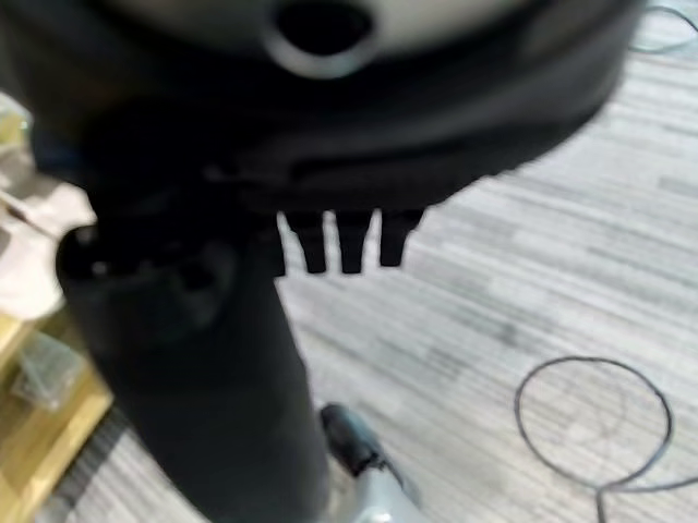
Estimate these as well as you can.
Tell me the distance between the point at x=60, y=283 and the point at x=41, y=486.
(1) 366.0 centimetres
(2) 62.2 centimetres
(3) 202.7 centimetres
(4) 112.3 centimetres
2
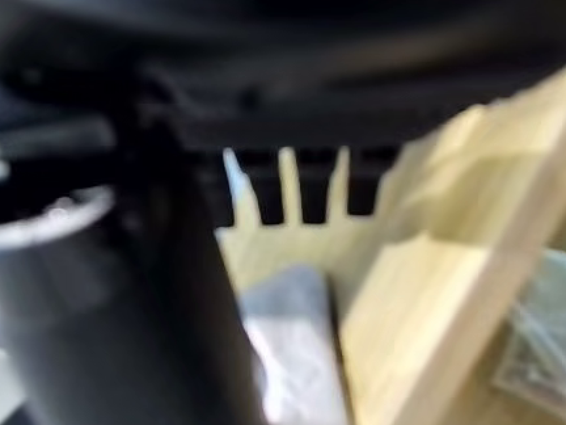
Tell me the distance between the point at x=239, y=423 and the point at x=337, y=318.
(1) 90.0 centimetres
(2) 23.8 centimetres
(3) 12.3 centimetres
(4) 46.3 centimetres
3
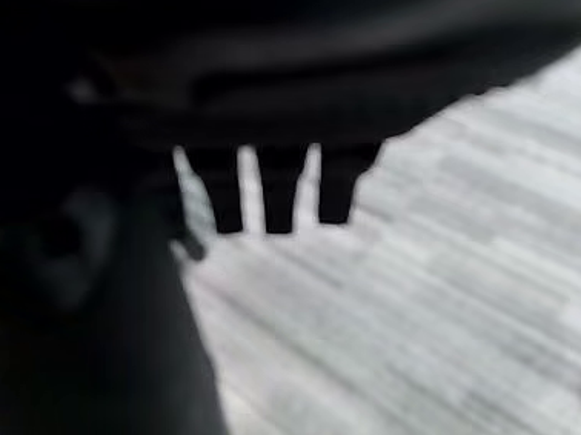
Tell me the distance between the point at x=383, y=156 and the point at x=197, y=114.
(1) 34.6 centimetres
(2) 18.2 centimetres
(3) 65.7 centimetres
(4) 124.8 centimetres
3
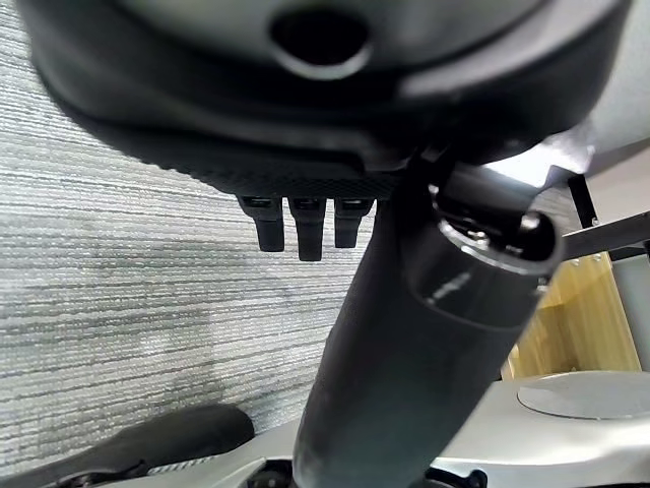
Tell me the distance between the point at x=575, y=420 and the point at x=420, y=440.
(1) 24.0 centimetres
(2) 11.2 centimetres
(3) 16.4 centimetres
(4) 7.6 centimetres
2
